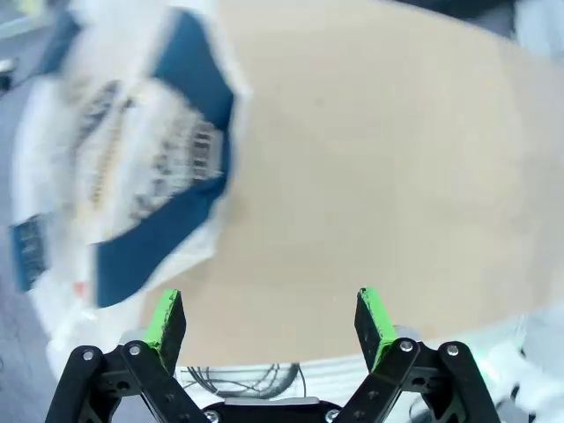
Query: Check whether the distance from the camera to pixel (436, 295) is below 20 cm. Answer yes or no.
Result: No.
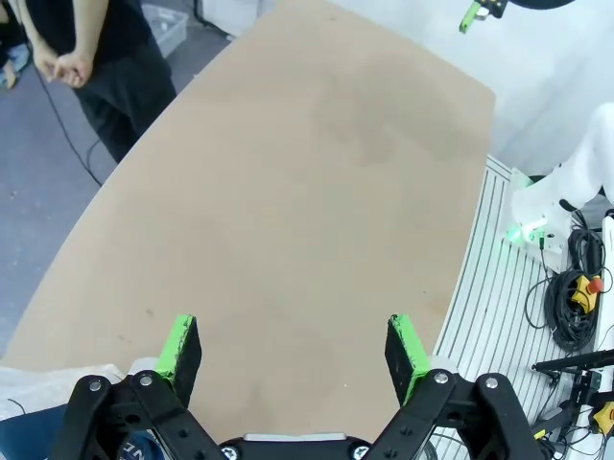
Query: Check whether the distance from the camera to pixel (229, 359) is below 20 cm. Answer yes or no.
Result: No.
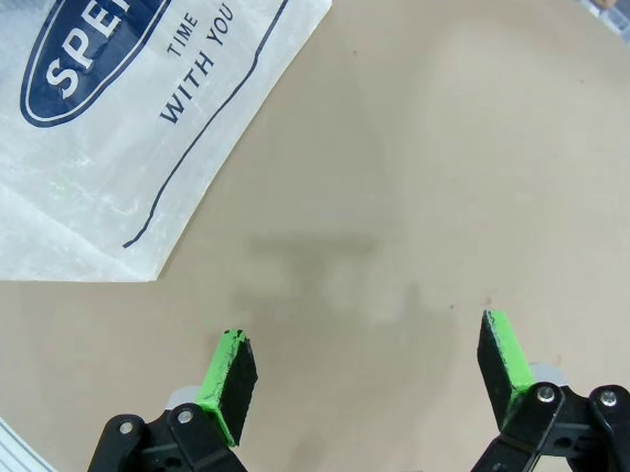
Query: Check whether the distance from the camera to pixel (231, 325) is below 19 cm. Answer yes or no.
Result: No.
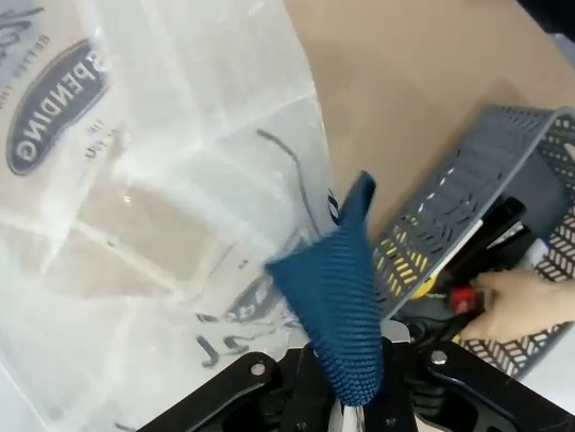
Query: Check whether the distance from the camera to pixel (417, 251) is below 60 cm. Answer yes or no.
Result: Yes.
